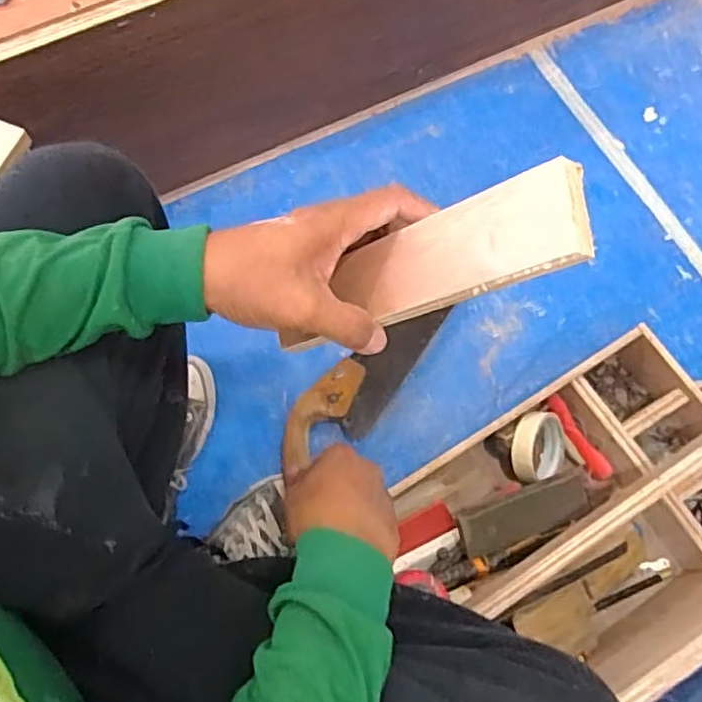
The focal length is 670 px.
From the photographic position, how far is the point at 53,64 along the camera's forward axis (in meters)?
0.631

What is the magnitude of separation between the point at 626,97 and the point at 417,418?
0.618 meters

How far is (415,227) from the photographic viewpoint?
409 millimetres

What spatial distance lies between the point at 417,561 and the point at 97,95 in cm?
62.4

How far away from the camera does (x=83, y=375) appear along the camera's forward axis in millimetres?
442

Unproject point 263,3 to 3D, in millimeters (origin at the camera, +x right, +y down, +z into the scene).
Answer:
(-98, -380, 702)

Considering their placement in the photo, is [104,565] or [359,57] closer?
[104,565]

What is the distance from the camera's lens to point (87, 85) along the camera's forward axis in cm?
66.4

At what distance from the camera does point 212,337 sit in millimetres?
858

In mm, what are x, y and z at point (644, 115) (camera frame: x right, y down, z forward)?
(444, -364, 1046)

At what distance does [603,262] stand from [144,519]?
71.7 cm

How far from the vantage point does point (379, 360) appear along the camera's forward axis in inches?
34.33

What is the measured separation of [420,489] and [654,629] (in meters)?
0.269

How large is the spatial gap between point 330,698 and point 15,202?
0.385 m

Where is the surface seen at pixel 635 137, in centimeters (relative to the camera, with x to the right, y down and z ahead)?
(42.5, -32.7, 103.7)

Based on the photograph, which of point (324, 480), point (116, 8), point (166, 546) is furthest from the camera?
point (116, 8)

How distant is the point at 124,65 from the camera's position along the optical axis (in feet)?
2.187

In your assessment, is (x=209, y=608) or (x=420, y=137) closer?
(x=209, y=608)

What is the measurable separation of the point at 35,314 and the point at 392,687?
1.036 feet

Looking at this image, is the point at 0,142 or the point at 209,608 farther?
the point at 0,142

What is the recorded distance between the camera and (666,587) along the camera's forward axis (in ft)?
2.667

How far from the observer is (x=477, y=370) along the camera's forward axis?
909 millimetres

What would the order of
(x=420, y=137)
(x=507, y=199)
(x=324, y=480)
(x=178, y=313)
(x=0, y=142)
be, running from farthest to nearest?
(x=420, y=137) → (x=0, y=142) → (x=324, y=480) → (x=178, y=313) → (x=507, y=199)
